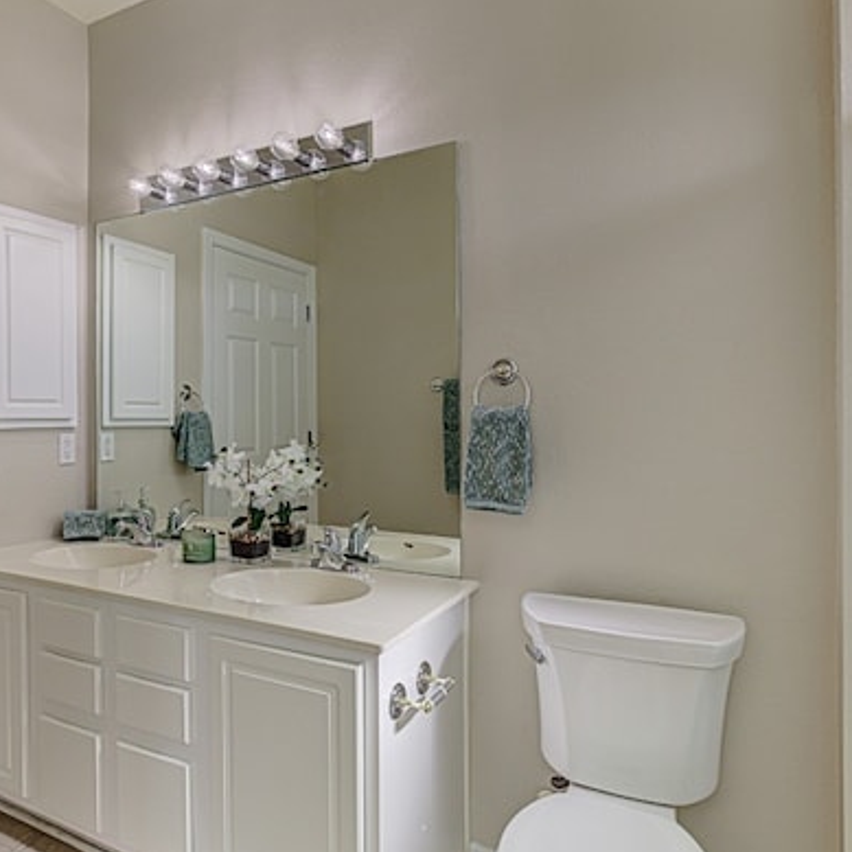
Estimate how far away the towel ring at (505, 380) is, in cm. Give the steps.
Edge pixels: (471, 392), (532, 392)
Real size ≈ 16.2 cm
Size in pixels = 532 − 471 = 61 px
Focal length ≈ 660 px
Distance from the camera = focal length × real size ÷ size in pixels = 660 × 16.2 ÷ 61 = 175.3 cm
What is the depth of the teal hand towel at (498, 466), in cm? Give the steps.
Edge pixels: (500, 406), (497, 512)
Real size ≈ 27.3 cm
Size in pixels = √((500 − 497)² + (512 − 406)²) = 106 px
Distance from the camera = focal length × real size ÷ size in pixels = 660 × 27.3 ÷ 106 = 170.0 cm
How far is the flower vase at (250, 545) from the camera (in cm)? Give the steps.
Edge pixels: (229, 545), (271, 545)
Real size ≈ 13.3 cm
Size in pixels = 271 − 229 = 42 px
Distance from the camera = focal length × real size ÷ size in pixels = 660 × 13.3 ÷ 42 = 209.0 cm
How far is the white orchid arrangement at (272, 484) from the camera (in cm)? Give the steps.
Edge pixels: (207, 482), (323, 482)
Real size ≈ 36.4 cm
Size in pixels = 323 − 207 = 116 px
Distance from the camera = focal length × real size ÷ size in pixels = 660 × 36.4 ÷ 116 = 207.1 cm
